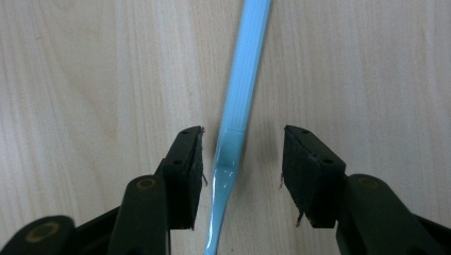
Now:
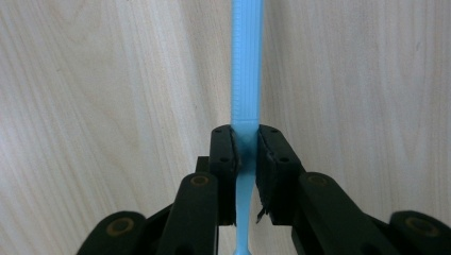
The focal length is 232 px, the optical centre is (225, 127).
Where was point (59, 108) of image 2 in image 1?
[31, 83]
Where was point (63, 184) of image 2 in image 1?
[20, 176]
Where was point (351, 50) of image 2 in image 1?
[389, 37]
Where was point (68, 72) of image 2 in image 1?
[48, 42]
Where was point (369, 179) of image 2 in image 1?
[410, 208]
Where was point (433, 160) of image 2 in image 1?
out of view
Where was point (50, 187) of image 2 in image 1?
[4, 179]
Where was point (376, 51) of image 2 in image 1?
[421, 40]
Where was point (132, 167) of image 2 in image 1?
[105, 162]
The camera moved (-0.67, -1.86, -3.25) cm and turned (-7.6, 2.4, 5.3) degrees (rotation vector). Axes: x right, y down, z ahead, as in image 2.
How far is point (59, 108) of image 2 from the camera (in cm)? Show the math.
Same point in image 1: (31, 83)
Lens distortion: small
With the camera's turn undone = (31, 83) rotated by (7.6, -2.4, -5.3) degrees = (3, 68)
Parallax in x = 3 - 59 = -56 px
Pixels from centre = 3 - 225 = -222 px
Depth = (focal length · move right - pixels from centre · move ahead) / parallax = (232 · (-0.67) - (-222) · (-3.25)) / (-56) = (-155.44 - 721.5) / (-56) = -876.94 / (-56) = 15.7 cm
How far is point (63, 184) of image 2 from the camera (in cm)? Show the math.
Same point in image 1: (20, 176)
Lens distortion: small
With the camera's turn undone = (20, 176) rotated by (7.6, -2.4, -5.3) degrees = (12, 165)
Parallax in x = 12 - 63 = -51 px
Pixels from centre = 12 - 225 = -213 px
Depth = (focal length · move right - pixels from centre · move ahead) / parallax = (232 · (-0.67) - (-213) · (-3.25)) / (-51) = (-155.44 - 692.25) / (-51) = -847.69 / (-51) = 16.6 cm
